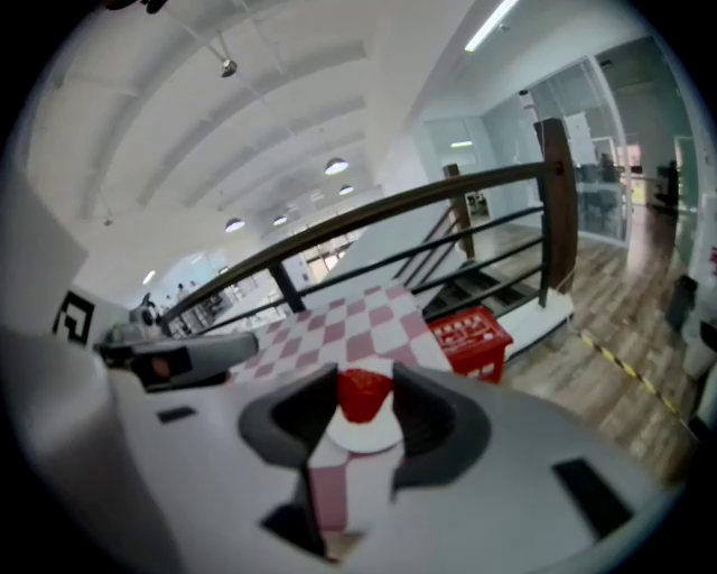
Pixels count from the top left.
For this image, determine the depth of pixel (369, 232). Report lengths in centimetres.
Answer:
219 cm
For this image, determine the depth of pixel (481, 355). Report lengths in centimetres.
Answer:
45 cm
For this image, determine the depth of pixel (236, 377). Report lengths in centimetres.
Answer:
40 cm
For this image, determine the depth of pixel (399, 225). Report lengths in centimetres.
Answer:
215 cm
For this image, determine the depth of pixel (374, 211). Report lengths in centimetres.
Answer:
61 cm
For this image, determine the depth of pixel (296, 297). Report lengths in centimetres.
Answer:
73 cm
